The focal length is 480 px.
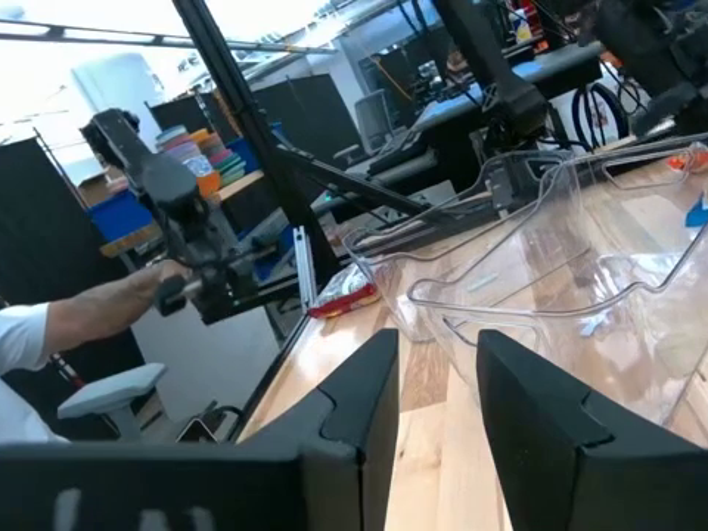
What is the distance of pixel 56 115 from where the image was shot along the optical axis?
13.604 ft

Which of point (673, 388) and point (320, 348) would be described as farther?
point (320, 348)

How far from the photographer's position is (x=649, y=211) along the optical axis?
517 mm

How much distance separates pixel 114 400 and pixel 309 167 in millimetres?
535

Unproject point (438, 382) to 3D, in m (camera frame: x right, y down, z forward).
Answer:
(0.077, 0.106, 0.423)

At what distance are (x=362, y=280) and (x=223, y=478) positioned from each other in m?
0.69

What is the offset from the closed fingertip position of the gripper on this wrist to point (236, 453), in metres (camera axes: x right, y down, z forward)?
(-0.027, -0.005, -0.073)

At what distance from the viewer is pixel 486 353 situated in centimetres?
9.3

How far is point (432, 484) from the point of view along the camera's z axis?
32.1cm

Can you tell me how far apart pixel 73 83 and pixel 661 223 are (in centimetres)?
492.2

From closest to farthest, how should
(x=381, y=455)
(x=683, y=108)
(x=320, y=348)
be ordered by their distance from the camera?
(x=381, y=455) < (x=683, y=108) < (x=320, y=348)

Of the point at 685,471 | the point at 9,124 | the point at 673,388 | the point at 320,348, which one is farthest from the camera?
the point at 9,124

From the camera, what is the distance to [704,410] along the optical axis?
26.8cm

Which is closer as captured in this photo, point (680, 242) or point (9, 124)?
point (680, 242)

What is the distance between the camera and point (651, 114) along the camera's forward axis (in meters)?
0.43

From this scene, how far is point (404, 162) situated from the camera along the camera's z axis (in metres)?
1.30

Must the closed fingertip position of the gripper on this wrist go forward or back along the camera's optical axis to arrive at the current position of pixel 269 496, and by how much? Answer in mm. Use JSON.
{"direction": "back", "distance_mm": 73}

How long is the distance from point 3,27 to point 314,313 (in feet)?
15.39

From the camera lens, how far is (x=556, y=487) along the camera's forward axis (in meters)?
0.06

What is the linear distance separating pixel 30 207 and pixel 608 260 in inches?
103.82

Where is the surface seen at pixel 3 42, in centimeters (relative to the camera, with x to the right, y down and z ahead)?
(-278.5, -178.3, 396.3)

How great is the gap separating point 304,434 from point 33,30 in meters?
5.20

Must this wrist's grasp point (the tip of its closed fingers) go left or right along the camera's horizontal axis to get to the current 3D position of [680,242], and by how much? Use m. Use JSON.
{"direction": "right", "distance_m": 0.297}

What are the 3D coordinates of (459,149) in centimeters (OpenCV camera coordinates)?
(26.8, -29.2, 118.3)

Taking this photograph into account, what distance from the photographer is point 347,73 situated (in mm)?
4661

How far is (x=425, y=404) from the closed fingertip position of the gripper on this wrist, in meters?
0.32

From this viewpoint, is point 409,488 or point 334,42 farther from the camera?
point 334,42
